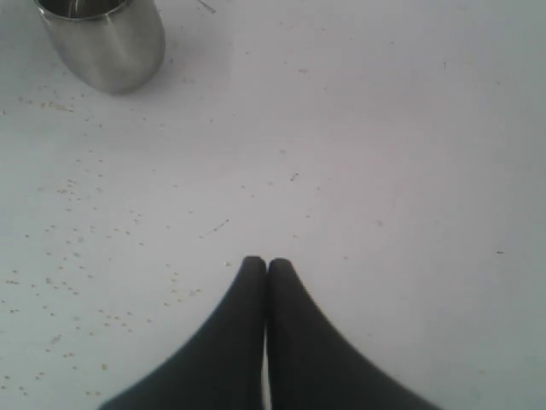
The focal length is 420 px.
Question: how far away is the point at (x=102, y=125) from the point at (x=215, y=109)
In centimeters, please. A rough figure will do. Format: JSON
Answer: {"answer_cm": 8}

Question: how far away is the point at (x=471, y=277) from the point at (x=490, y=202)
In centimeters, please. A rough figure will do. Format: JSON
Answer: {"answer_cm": 5}

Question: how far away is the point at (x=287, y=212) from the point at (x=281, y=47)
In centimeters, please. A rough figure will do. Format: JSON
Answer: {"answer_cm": 14}

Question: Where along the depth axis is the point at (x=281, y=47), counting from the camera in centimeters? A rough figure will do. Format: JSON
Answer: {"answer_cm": 34}

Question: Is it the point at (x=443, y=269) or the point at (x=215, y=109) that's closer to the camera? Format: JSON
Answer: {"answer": "point at (x=443, y=269)"}

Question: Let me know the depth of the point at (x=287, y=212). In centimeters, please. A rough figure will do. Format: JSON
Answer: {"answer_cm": 28}

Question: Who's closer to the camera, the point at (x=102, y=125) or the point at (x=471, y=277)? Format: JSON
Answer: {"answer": "point at (x=471, y=277)"}

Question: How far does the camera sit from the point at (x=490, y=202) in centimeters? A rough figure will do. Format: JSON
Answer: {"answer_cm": 28}

